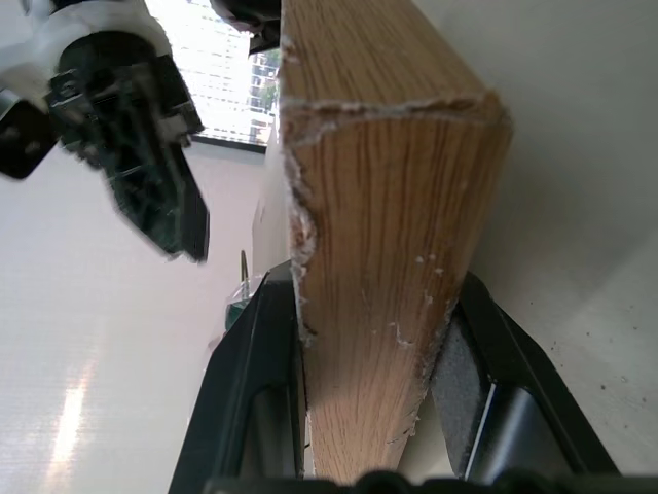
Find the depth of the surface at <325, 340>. around 71 mm
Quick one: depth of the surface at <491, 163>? around 57 mm
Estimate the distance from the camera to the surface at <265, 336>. around 69 mm
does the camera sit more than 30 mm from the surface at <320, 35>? yes
